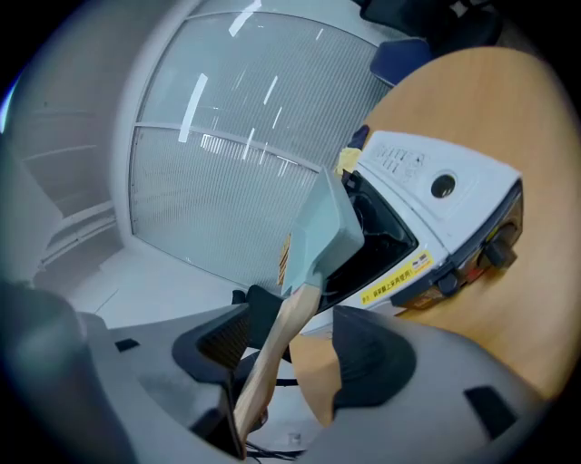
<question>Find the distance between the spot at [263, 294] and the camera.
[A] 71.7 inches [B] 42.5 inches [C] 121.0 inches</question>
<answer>B</answer>
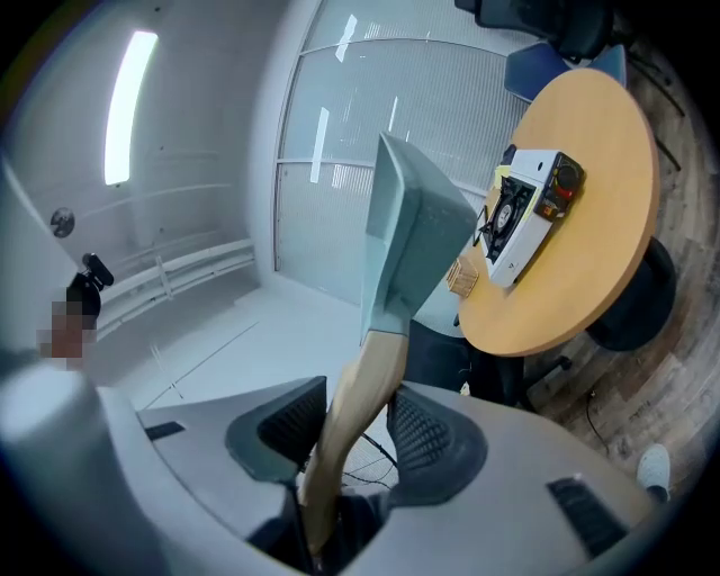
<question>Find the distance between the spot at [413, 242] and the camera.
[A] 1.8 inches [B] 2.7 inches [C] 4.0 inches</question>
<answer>B</answer>
